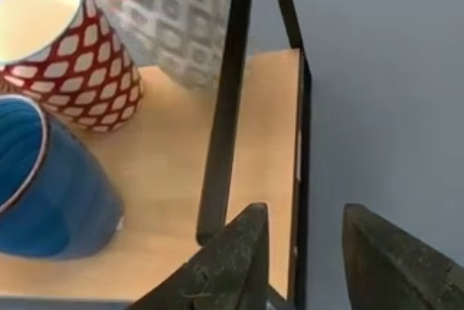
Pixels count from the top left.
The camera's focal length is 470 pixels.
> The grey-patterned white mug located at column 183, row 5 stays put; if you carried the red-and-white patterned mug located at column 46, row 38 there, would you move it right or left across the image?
right
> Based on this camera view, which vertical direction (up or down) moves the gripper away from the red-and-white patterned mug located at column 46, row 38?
down
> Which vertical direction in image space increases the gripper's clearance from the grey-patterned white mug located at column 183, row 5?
down
